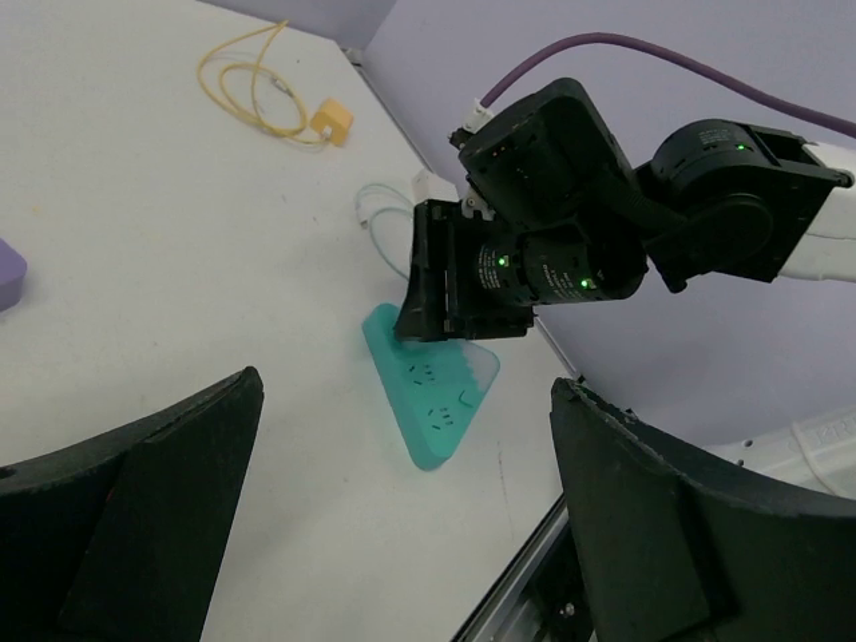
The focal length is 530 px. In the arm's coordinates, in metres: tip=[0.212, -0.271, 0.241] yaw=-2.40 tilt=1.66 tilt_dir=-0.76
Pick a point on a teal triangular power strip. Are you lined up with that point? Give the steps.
Teal triangular power strip: pixel (435, 381)
Going straight down, the gripper lands at: (149, 595)
Gap right in the picture ≈ 0.161 m
Gap up in the picture ≈ 0.204 m
Picture right, in the arm's axes = (cos(yaw), sin(yaw)) = (cos(-2.40), sin(-2.40)) = (-0.737, -0.675)
Picture up, in the arm's axes = (-sin(yaw), cos(yaw)) = (0.675, -0.737)
Move = gap right × picture right + gap up × picture up = 0.161 × (-0.737, -0.675) + 0.204 × (0.675, -0.737) = (0.019, -0.259) m
Goal = tip + move = (0.212, -0.271) + (0.019, -0.259) = (0.231, -0.530) m
Length of the move = √(0.019² + (-0.259)²) = 0.260 m
Lined up (within 0.02 m)? 0.260 ≥ 0.02, so no
